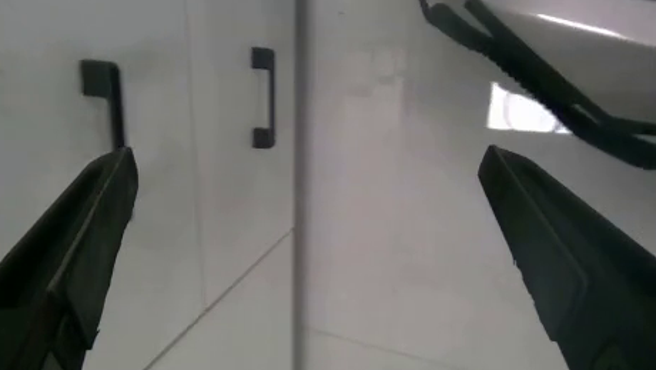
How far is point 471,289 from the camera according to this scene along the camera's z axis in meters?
0.61

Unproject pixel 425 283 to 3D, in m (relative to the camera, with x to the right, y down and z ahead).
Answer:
(0.124, 0.127, 0.627)

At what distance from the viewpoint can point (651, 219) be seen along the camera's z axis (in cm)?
52.2

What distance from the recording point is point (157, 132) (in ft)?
0.90

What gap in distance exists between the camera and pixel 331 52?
0.49m

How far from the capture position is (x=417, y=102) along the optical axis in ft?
1.89

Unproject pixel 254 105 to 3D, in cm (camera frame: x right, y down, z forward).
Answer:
(-5.9, -6.4, 37.1)

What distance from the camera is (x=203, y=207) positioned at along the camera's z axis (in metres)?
0.33

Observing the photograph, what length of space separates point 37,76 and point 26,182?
0.157 ft

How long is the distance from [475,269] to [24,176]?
521 millimetres

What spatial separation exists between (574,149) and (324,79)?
0.909 feet

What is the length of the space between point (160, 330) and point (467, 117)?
16.19 inches

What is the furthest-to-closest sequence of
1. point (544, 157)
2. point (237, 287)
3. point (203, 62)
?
1. point (544, 157)
2. point (237, 287)
3. point (203, 62)

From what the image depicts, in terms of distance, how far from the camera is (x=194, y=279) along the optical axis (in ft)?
1.07

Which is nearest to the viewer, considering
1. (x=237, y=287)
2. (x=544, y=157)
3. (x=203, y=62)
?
(x=203, y=62)

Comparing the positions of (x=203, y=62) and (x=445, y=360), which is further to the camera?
(x=445, y=360)

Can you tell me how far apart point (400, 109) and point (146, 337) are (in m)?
0.41

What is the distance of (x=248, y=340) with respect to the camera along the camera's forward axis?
416 millimetres

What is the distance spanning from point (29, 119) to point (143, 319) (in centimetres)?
14.4

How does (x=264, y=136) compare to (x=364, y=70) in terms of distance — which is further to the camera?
(x=364, y=70)

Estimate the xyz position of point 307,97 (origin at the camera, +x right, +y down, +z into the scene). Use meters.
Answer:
(-0.022, -0.088, 0.473)

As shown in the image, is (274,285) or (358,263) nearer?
(274,285)

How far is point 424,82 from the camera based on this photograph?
0.57m
